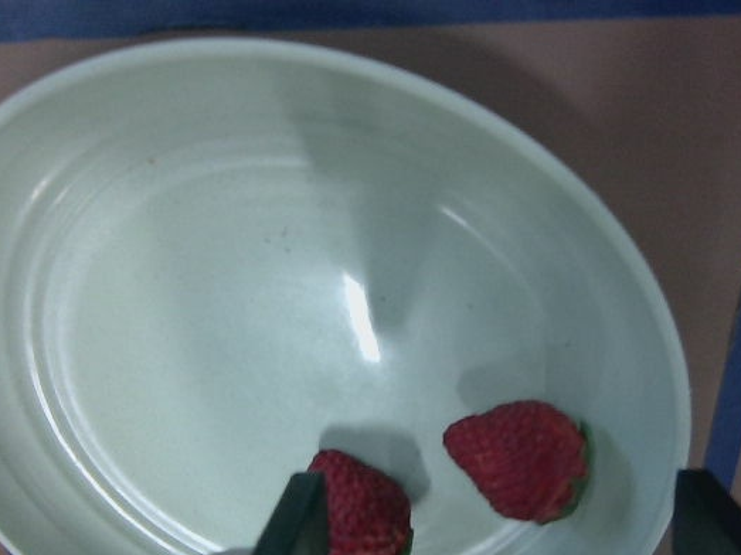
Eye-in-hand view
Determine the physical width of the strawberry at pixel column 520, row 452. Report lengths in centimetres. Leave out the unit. 3
